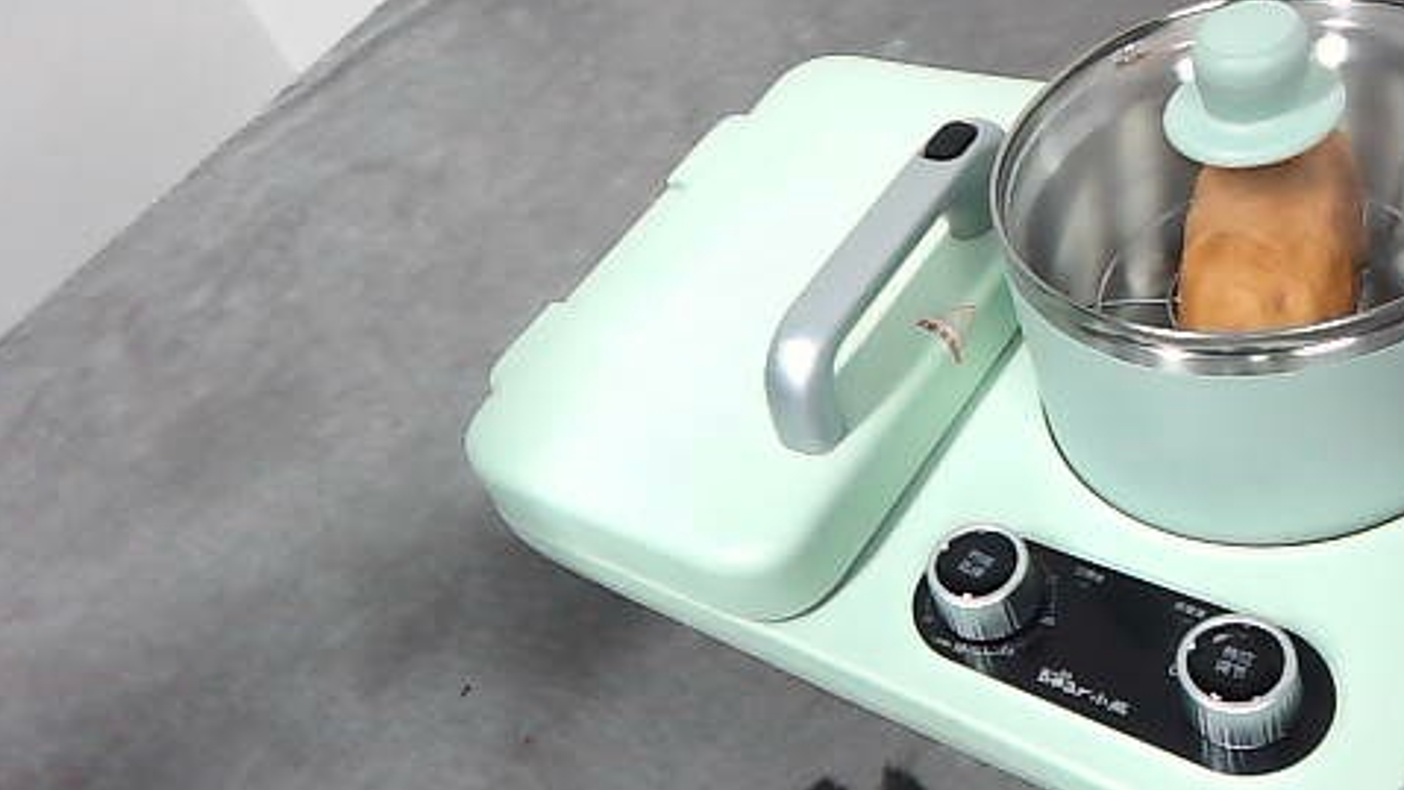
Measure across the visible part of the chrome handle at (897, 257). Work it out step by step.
Actual size: about 13.3 cm
Edges: (776, 432), (991, 123)
Size in pixels = sqrt((991 - 776)^2 + (432 - 123)^2) = 376 px
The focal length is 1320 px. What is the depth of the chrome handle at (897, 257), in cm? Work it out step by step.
Distance from the camera = focal length * actual size / size in pixels = 1320 * 13.3 / 376 = 46.7 cm
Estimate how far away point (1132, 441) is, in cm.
39.6
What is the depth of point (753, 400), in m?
0.46
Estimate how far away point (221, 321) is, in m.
0.75
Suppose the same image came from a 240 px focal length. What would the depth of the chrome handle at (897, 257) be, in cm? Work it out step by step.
Distance from the camera = focal length * actual size / size in pixels = 240 * 13.3 / 376 = 8.5 cm
